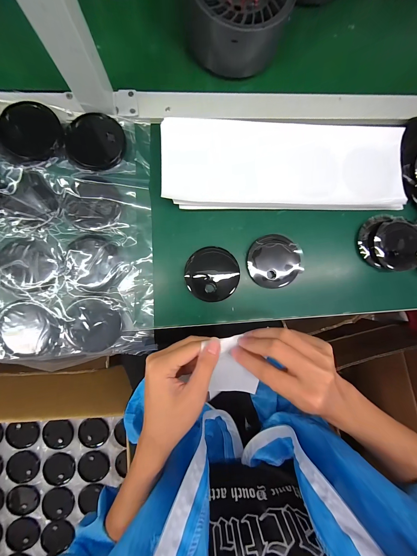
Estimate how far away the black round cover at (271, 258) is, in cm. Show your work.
Edge pixels: (247, 268), (303, 268)
Physical size ≈ 8.3 cm
Apparent size = 303 − 247 = 56 px
Focal length ≈ 230 px
Distance = focal length × physical size ÷ apparent size = 230 × 8.3 ÷ 56 = 34.1 cm
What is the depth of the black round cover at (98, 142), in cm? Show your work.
Edge pixels: (64, 141), (126, 141)
Physical size ≈ 8.4 cm
Apparent size = 126 − 64 = 62 px
Distance = focal length × physical size ÷ apparent size = 230 × 8.4 ÷ 62 = 31.2 cm
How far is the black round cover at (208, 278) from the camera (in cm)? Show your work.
Edge pixels: (184, 274), (240, 274)
Physical size ≈ 8.0 cm
Apparent size = 240 − 184 = 56 px
Distance = focal length × physical size ÷ apparent size = 230 × 8.0 ÷ 56 = 32.9 cm
